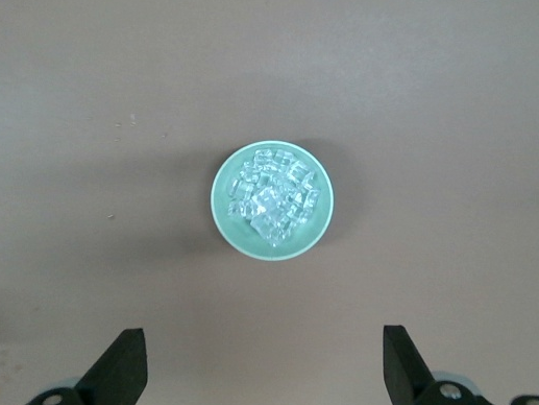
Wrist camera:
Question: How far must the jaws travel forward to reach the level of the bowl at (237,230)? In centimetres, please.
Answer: About 29.6 cm, forward only.

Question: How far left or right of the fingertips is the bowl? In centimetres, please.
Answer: About 4.8 cm to the left, I think.

